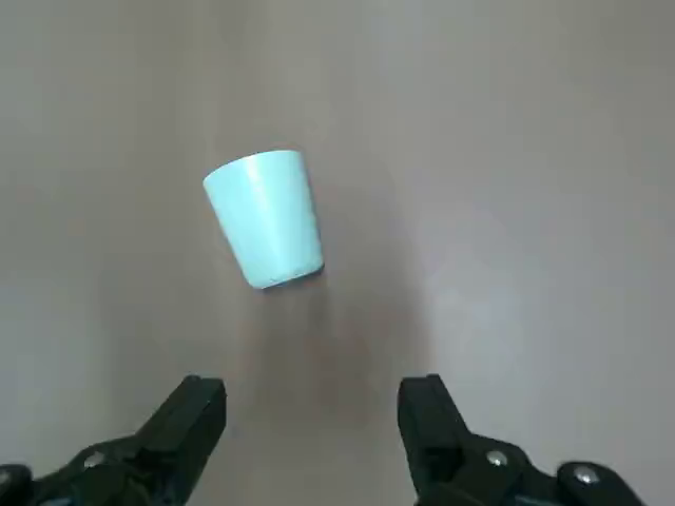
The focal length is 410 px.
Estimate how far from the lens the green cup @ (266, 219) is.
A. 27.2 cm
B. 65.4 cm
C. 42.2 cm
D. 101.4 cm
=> A
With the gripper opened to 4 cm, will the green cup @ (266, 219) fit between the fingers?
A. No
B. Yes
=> A
